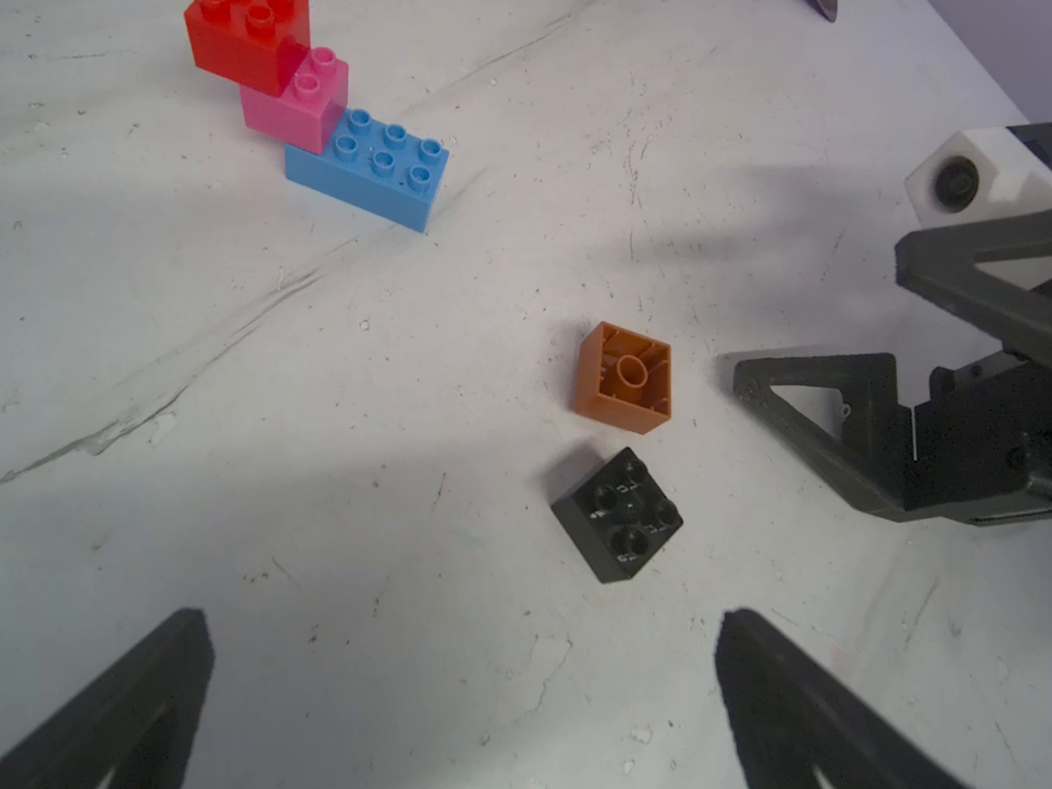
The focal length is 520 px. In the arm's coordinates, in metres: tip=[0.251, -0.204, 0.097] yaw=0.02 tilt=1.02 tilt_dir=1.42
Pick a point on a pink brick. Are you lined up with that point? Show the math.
Pink brick: pixel (300, 117)
Going straight down, the gripper lands at: (402, 653)
Gap right in the picture ≈ -0.056 m
Gap up in the picture ≈ 0.164 m
Picture right, in the arm's axes = (cos(yaw), sin(yaw)) = (cos(0.02), sin(0.02)) = (1.000, 0.020)
Picture up, in the arm's axes = (-sin(yaw), cos(yaw)) = (-0.020, 1.000)
Move = gap right · picture right + gap up · picture up = -0.056 · (1.000, 0.020) + 0.164 · (-0.020, 1.000) = (-0.059, 0.163) m
Goal = tip + move = (0.251, -0.204) + (-0.059, 0.163) = (0.192, -0.041) m
Length of the move = √((-0.059)² + 0.163²) = 0.173 m
Lined up (within 0.02 m)? 0.173 ≥ 0.02, so no
